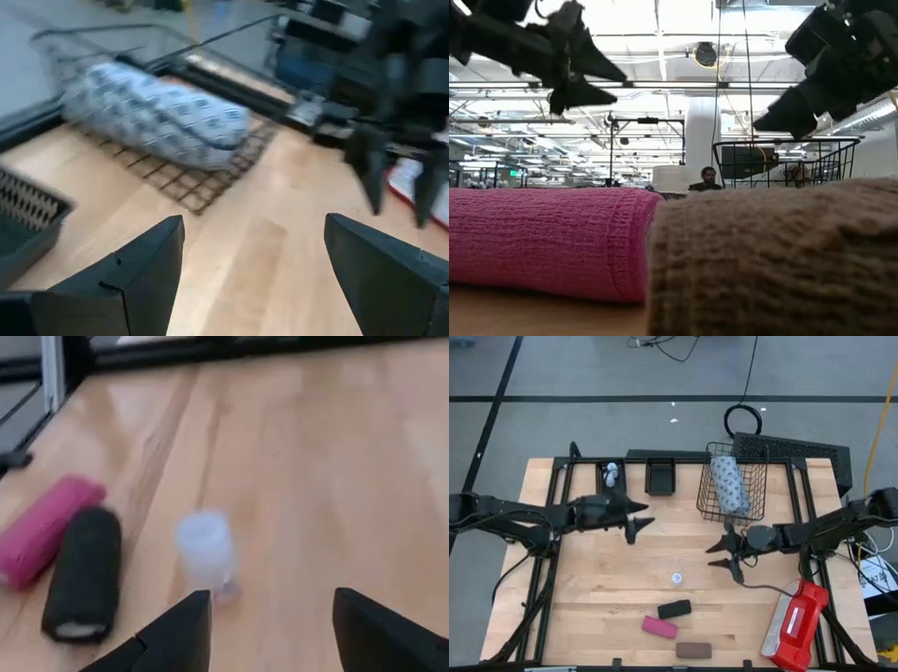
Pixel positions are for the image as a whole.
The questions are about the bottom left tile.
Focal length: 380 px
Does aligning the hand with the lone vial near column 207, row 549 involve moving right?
No.
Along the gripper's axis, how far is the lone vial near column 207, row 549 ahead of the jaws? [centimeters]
Roughly 10.6 centimeters.
